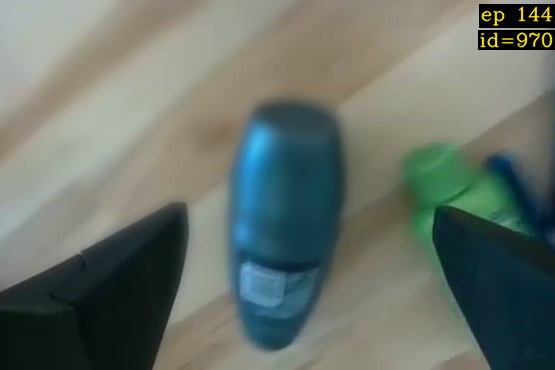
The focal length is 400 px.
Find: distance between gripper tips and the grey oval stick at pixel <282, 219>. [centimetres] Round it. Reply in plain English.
Roughly 3 cm.
